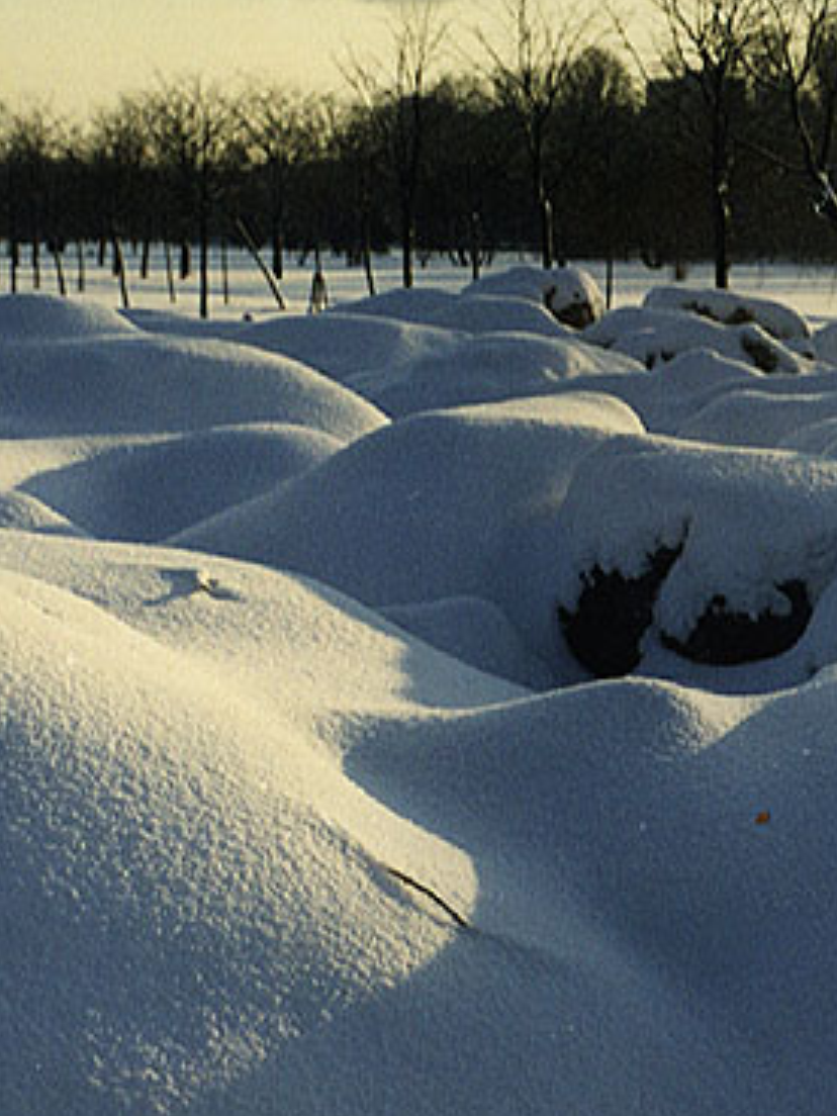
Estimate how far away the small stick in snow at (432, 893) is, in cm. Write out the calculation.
Edge pixels: (384, 863), (472, 928)
Real span ≈ 17.9 cm
Span in the image = √((472 - 384)² + (928 - 863)²) = 109 px
Focal length ≈ 1480 px
Depth = focal length · real span / span in the image = 1480 · 17.9 / 109 = 243.0 cm
